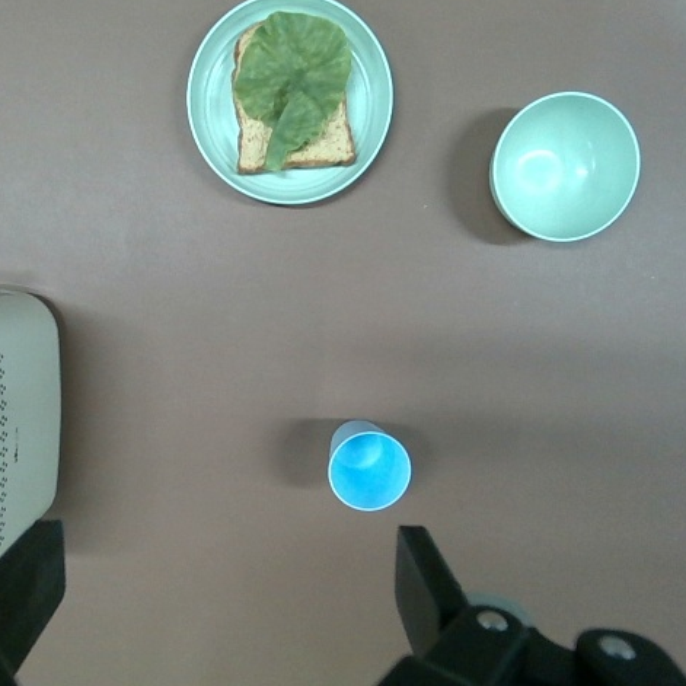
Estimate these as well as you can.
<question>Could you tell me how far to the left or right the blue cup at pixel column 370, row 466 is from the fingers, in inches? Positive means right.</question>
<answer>+4.6</answer>
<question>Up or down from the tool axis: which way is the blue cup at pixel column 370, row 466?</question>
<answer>down</answer>
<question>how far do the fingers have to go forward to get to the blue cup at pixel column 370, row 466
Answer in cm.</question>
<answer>41.6</answer>
